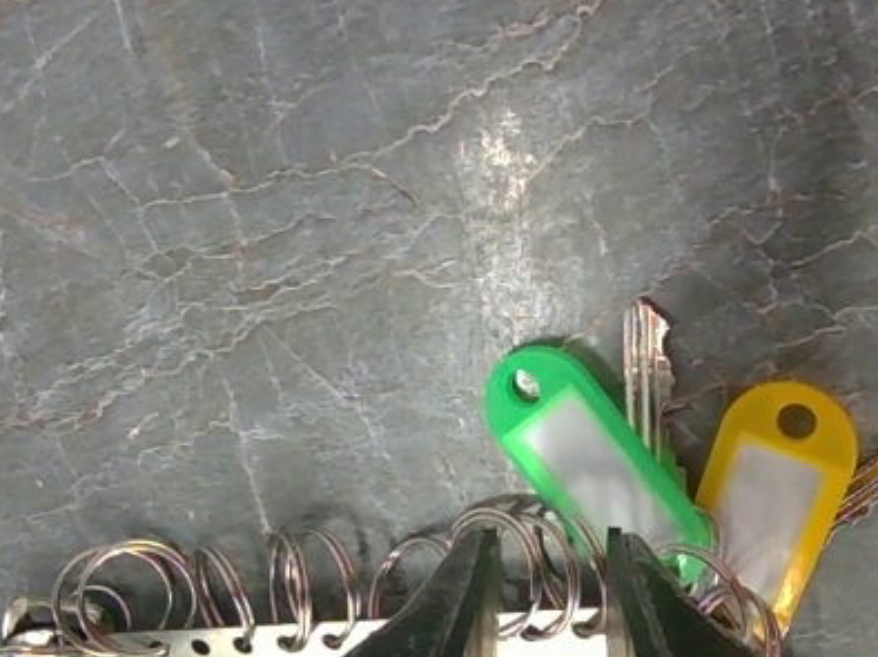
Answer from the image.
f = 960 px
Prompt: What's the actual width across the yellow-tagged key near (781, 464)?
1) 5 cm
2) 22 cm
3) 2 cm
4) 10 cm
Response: 3

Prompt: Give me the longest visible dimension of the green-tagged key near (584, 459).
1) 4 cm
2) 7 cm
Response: 1

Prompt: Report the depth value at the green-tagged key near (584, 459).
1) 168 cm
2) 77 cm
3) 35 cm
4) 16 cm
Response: 4

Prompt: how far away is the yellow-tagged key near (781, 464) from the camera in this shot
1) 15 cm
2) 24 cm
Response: 1

